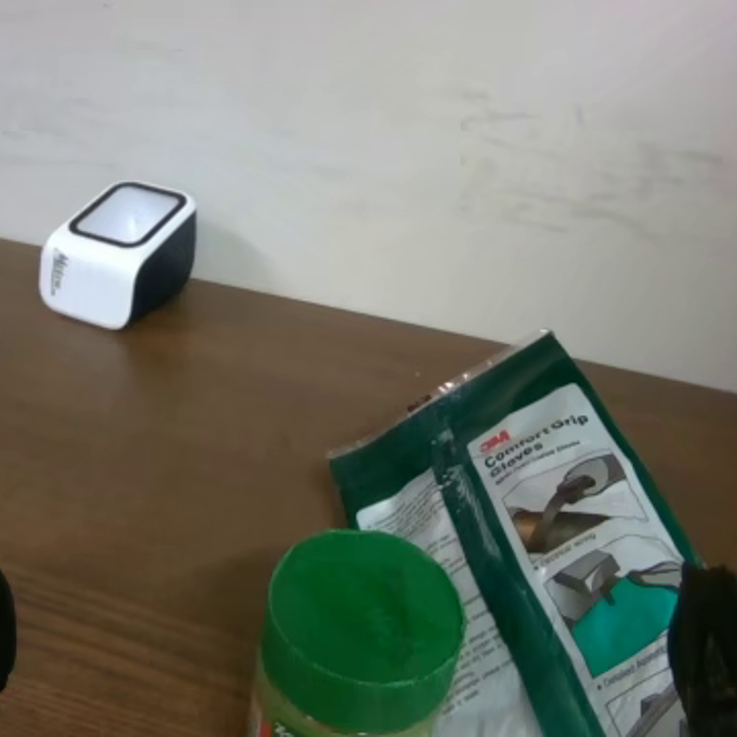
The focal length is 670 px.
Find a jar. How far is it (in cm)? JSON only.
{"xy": [363, 631], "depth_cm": 20.5}
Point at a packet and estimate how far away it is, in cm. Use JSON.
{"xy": [504, 480], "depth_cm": 29.4}
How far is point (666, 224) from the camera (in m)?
0.545
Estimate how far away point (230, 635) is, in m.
0.296
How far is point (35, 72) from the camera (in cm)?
59.6
